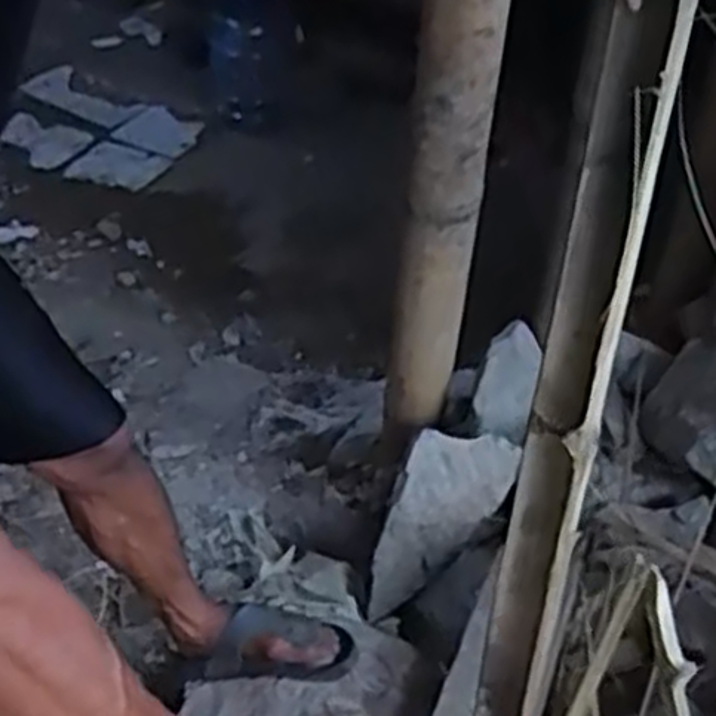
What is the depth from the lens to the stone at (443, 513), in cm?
154.9
